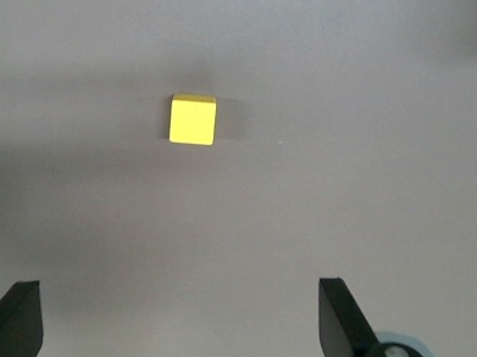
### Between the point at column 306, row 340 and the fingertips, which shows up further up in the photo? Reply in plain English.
The fingertips are further up in the photo.

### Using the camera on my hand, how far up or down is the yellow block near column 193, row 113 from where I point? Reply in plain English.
From the hand camera's perspective, the yellow block near column 193, row 113 is offset from the gripper centerline by 2 centimeters up.

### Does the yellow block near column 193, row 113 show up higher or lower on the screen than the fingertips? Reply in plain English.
In the photo, the yellow block near column 193, row 113 appears higher than the fingertips.

